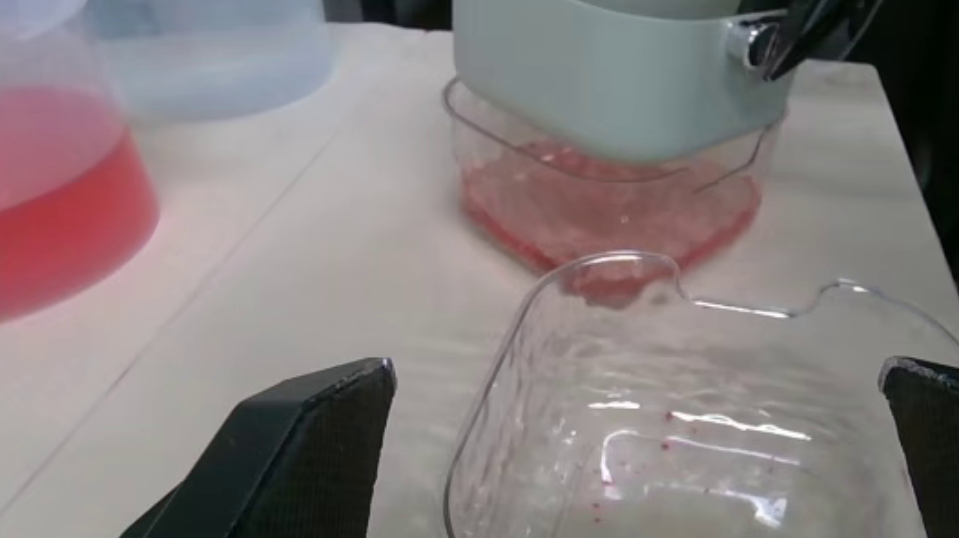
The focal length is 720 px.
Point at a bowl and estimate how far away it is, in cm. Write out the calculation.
Pixel: (558, 205)
Edges: (460, 170), (754, 212)
Apparent span = sqrt((754 - 460)**2 + (212 - 170)**2) = 297 px
Physical span ~ 16.0 cm
Distance from the camera = focal length * physical span / apparent span = 720 * 16.0 / 297 = 38.8 cm
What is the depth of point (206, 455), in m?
0.07
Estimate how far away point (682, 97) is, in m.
0.29
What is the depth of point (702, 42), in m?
0.28
